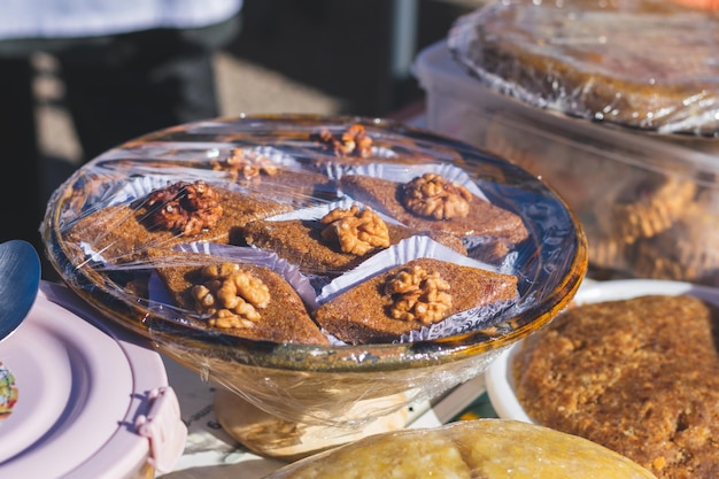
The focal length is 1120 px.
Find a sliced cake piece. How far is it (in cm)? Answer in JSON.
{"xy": [171, 219], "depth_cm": 50.3}
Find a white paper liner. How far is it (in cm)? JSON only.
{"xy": [404, 256], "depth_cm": 49.8}
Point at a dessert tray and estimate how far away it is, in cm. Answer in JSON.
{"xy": [312, 262], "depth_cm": 49.1}
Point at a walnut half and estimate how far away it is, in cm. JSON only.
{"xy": [230, 295], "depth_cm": 45.9}
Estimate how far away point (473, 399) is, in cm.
60.1
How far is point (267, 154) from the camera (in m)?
0.58
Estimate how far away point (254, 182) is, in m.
0.54
